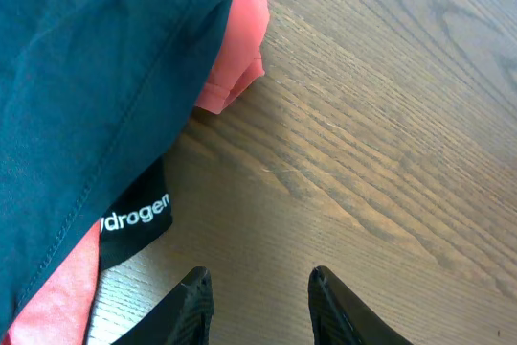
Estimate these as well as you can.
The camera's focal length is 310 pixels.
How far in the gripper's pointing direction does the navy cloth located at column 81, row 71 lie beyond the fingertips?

0.088 m

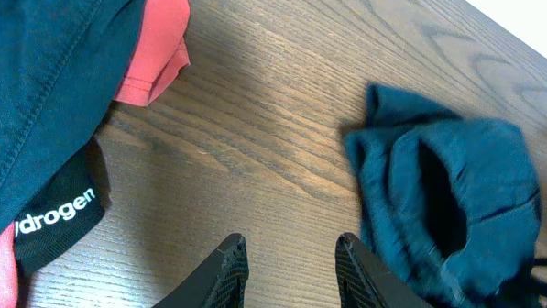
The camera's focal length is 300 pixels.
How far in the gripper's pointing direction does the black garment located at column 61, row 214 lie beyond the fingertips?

0.058 m

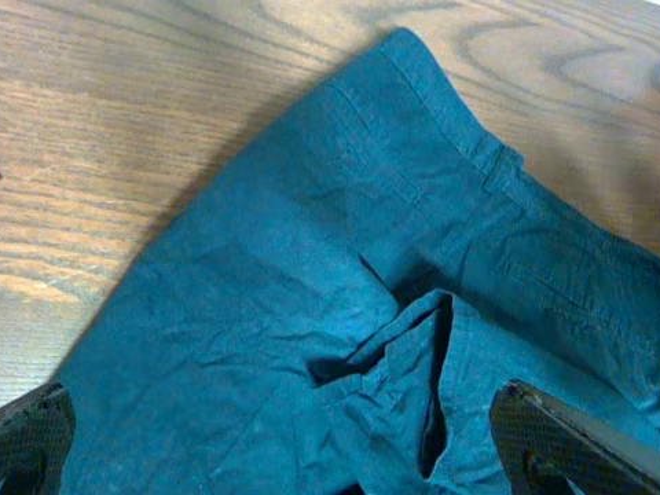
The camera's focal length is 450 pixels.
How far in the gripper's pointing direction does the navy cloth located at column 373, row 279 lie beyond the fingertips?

0.199 m

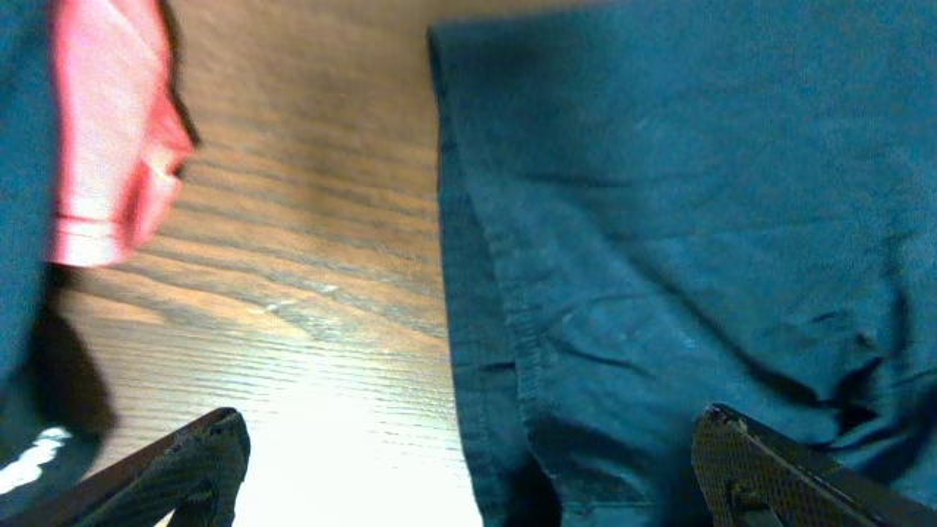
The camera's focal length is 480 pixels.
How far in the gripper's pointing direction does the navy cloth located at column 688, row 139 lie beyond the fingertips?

0.176 m

